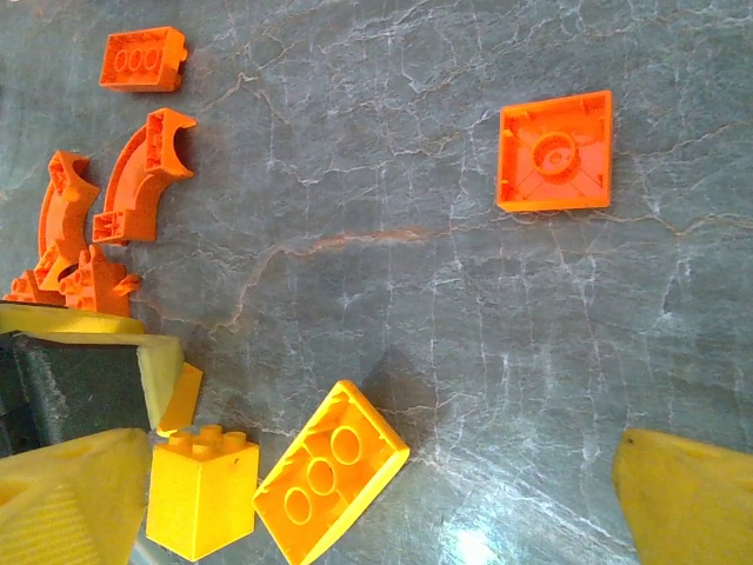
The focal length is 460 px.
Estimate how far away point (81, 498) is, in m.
0.07
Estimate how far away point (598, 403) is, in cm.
13.6
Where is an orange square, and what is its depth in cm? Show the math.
Position in the image: (555, 141)
Opposite edges: (499, 151), (611, 151)
Apparent size = 611 - 499 = 112 px
Physical size ≈ 3.2 cm
Depth = focal length · physical size / apparent size = 460 · 3.2 / 112 = 13.1 cm
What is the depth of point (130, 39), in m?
0.27
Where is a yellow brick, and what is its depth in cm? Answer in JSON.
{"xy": [202, 489], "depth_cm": 18.0}
